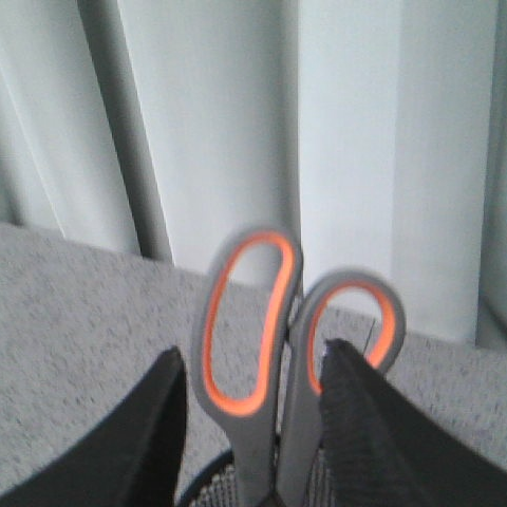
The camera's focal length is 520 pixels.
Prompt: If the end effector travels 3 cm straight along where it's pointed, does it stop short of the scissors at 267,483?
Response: Yes

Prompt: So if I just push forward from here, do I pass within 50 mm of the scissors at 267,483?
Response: No

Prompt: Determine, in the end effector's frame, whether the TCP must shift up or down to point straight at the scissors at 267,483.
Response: Down

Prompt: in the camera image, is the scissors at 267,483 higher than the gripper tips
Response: No

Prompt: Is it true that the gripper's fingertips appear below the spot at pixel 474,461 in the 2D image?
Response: No

